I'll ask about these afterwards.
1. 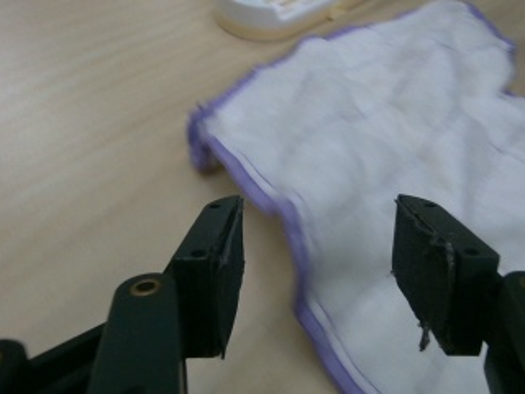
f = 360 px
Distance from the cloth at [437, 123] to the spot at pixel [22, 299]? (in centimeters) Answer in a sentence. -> The Euclidean distance from the spot at pixel [22, 299] to the cloth at [437, 123] measures 23.2 cm.
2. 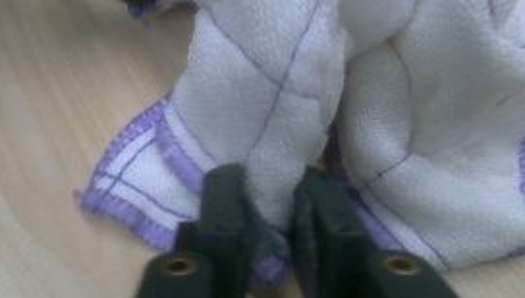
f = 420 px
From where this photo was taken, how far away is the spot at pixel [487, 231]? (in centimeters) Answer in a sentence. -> From where the picture was taken, the spot at pixel [487, 231] is about 9.2 cm away.
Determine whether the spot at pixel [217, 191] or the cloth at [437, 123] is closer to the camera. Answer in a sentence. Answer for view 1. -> The spot at pixel [217, 191] and the cloth at [437, 123] differ in depth, and the closer of them is the spot at pixel [217, 191].
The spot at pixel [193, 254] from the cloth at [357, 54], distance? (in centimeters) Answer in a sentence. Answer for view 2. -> In the real scene, the spot at pixel [193, 254] and the cloth at [357, 54] are separated by 5.5 cm, point to point.
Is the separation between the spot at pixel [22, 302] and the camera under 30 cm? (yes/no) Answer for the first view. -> Yes.
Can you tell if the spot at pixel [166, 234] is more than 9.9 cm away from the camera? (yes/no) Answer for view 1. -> Yes.
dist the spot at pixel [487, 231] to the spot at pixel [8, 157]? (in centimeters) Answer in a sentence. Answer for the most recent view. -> A straight line from the spot at pixel [487, 231] to the spot at pixel [8, 157] would be 12.9 cm long.
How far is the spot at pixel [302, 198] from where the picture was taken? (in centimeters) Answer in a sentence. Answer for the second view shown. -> The camera is separated from the spot at pixel [302, 198] by 8.9 cm.
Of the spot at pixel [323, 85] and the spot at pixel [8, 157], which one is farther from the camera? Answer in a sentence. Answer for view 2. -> Ranking the spot at pixel [8, 157] and the spot at pixel [323, 85] by depth, the farther comes out as the spot at pixel [8, 157].
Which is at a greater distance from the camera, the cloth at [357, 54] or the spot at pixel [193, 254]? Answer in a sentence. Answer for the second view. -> Comparing how far the cloth at [357, 54] and the spot at pixel [193, 254] are from the camera, the farther is the cloth at [357, 54].
